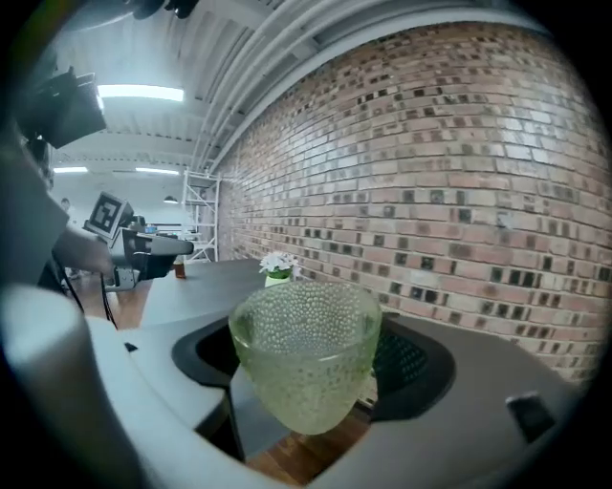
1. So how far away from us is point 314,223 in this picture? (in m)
0.78 m
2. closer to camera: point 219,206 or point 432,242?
Point 432,242
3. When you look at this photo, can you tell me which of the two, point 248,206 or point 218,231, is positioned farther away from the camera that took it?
Point 218,231
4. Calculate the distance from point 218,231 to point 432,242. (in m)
2.82 m
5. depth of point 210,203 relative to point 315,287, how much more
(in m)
2.24 m
